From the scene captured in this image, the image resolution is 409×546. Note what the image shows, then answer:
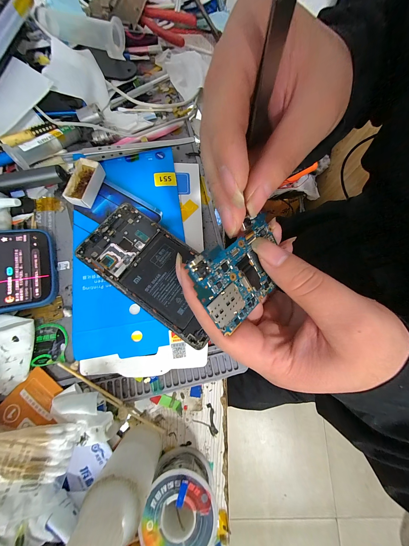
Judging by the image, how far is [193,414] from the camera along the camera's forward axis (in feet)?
0.584

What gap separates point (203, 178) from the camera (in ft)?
0.788

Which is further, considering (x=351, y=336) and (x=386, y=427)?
(x=386, y=427)

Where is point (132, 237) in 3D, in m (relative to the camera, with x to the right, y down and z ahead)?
(-0.075, -0.037, 0.202)

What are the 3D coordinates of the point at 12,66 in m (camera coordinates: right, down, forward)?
(-0.223, -0.239, 0.224)

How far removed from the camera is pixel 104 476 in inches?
4.50

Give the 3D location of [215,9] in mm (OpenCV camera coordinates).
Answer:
(19, -457, 335)

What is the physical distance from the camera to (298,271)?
0.353 ft

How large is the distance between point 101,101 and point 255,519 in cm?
128.3

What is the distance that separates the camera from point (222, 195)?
4.11 inches

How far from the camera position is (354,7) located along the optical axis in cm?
18.6

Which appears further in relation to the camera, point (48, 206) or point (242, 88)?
point (48, 206)

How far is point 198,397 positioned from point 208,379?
1.9 centimetres

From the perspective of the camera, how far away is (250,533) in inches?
28.15

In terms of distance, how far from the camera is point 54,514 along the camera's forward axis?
0.138 m

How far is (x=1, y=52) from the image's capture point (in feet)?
0.708

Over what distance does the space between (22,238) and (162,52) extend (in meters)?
0.332

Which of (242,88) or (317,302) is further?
(317,302)

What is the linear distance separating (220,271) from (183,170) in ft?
0.608

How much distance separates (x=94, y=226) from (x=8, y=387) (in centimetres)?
16.3

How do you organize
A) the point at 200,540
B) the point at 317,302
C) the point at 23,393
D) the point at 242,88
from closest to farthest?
the point at 242,88, the point at 317,302, the point at 200,540, the point at 23,393

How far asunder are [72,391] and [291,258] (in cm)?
20.9

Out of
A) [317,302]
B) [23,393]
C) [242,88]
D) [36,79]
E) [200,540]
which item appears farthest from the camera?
[36,79]
